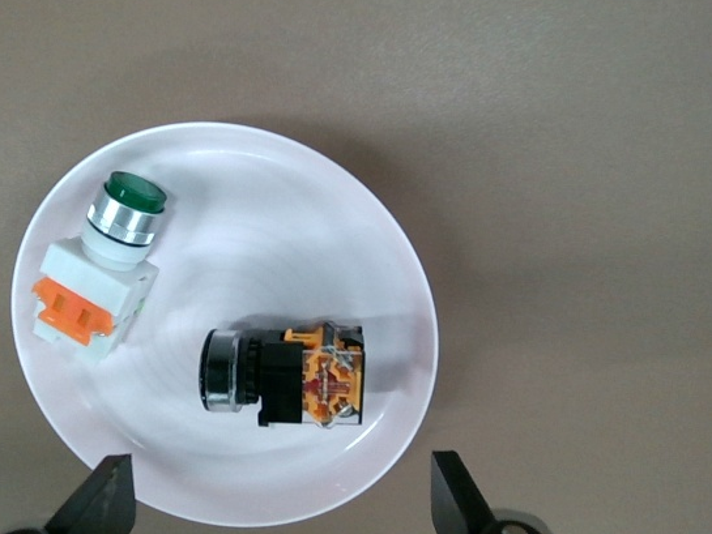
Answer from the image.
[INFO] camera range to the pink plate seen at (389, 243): 20.5 cm.
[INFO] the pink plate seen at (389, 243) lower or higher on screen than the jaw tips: Higher.
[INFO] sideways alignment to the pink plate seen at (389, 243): Right 4.2 cm.
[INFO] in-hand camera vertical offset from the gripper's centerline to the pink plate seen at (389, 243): Up 6.8 cm.
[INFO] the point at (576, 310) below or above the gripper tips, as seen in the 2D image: Above.
